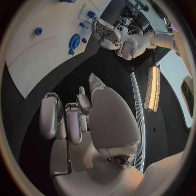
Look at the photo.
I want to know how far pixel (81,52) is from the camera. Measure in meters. 0.322 meters or so.
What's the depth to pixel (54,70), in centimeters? Estimated at 19.3 centimeters.
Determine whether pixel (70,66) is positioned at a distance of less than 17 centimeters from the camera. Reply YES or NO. NO
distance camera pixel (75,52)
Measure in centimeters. Estimated at 25.3 centimeters.
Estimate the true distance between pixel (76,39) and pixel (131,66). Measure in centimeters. Straight line: 286.2 centimeters.
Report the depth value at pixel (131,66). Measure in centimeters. 217.5 centimeters or so.
